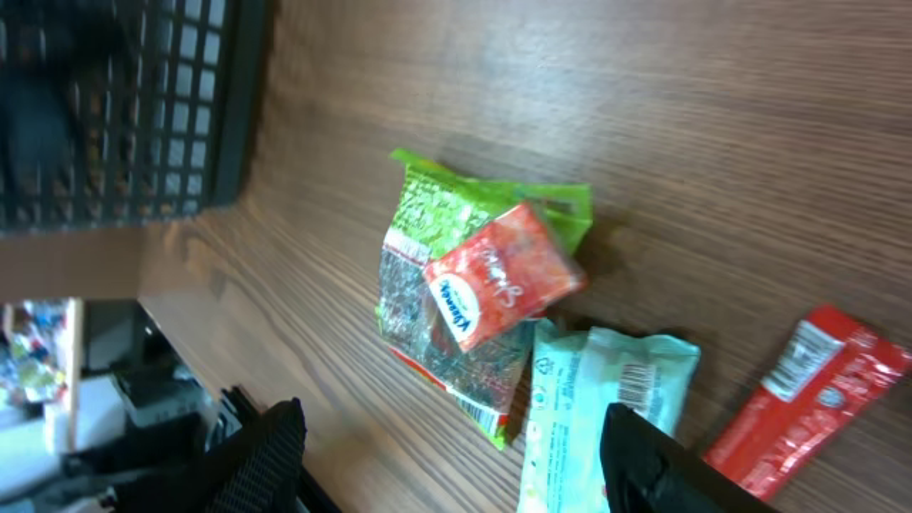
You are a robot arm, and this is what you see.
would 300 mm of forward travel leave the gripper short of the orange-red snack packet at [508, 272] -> No
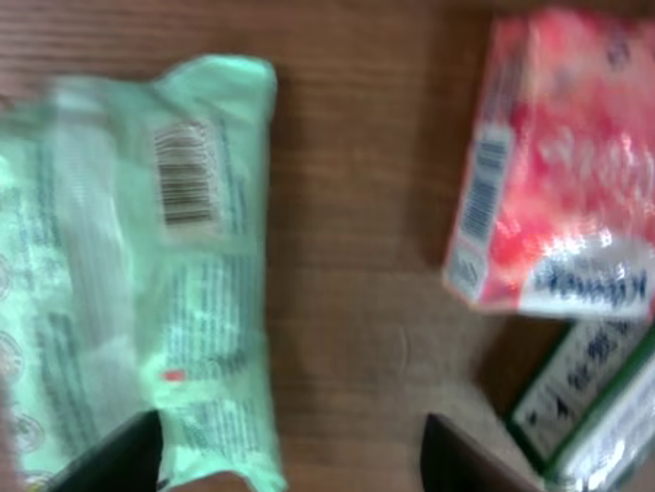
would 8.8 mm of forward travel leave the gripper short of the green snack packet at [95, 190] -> Yes
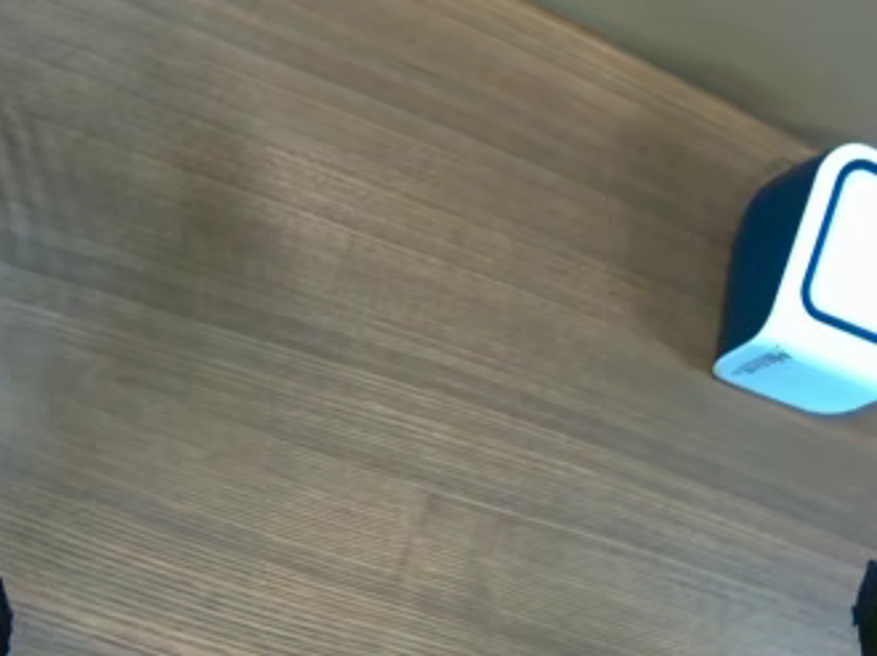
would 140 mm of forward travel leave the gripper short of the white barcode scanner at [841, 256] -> Yes
